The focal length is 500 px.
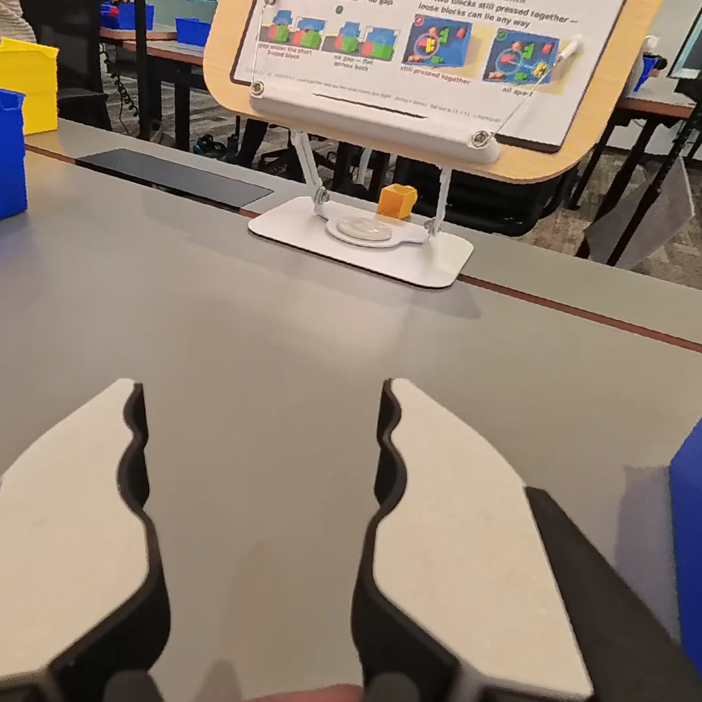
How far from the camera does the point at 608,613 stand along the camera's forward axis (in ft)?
0.232

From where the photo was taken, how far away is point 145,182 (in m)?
0.637

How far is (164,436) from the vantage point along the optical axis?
0.265 m

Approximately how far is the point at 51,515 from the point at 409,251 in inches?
20.77

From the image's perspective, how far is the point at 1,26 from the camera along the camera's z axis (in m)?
1.008

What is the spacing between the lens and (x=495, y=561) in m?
0.077

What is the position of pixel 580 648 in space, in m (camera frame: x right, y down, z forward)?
(0.029, 0.038, 0.065)

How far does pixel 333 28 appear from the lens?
0.462m

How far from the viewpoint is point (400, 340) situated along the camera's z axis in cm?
41.3

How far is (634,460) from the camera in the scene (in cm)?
34.2

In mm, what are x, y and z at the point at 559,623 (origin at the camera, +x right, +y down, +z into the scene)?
(27, 37, 68)

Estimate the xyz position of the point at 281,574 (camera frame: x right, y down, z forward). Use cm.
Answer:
(-3.2, 10.1, 21.0)

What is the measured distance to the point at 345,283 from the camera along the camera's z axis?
0.485 meters
